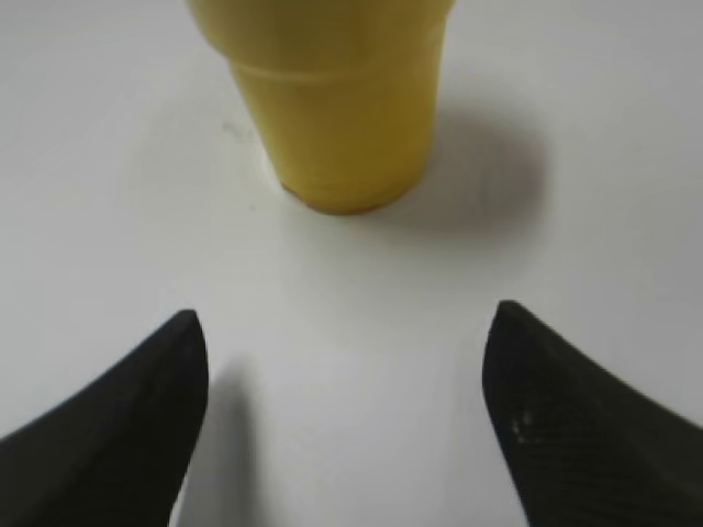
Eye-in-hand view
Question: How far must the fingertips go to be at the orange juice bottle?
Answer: About 6.0 centimetres

